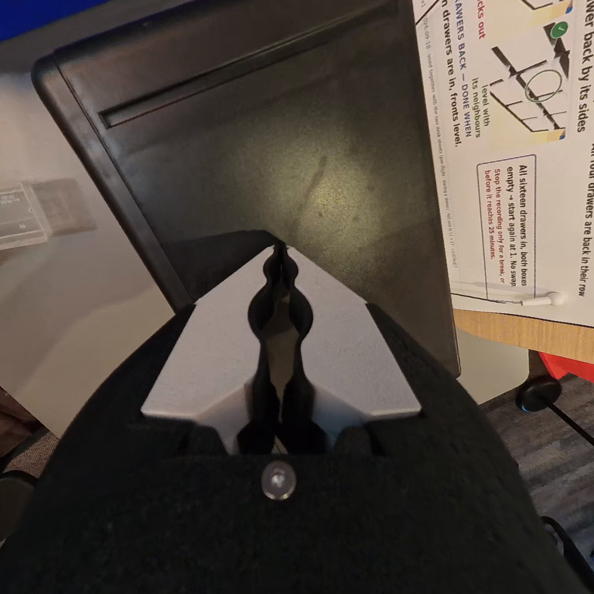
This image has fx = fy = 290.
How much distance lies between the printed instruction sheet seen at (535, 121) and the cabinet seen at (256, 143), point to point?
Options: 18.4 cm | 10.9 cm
18.4 cm
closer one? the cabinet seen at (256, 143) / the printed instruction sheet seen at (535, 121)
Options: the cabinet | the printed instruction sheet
the cabinet
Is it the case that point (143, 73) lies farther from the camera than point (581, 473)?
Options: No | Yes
No
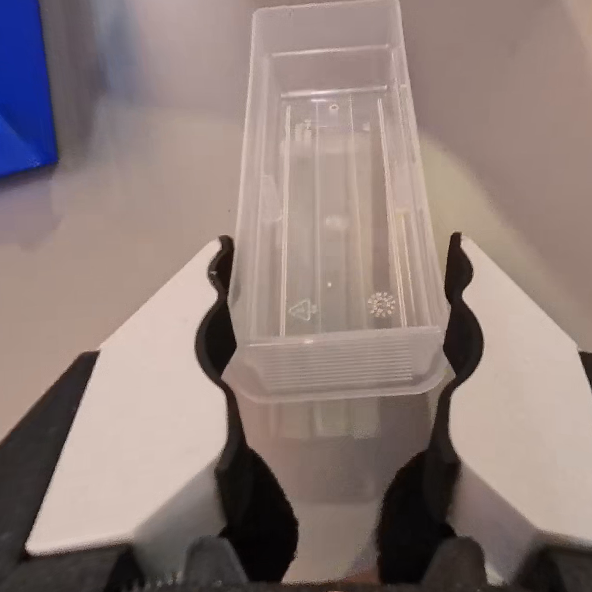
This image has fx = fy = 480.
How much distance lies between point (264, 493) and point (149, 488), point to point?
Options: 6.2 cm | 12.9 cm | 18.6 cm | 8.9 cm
12.9 cm
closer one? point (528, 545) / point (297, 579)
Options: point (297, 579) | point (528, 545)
point (528, 545)
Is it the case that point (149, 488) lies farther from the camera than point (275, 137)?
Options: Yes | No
No
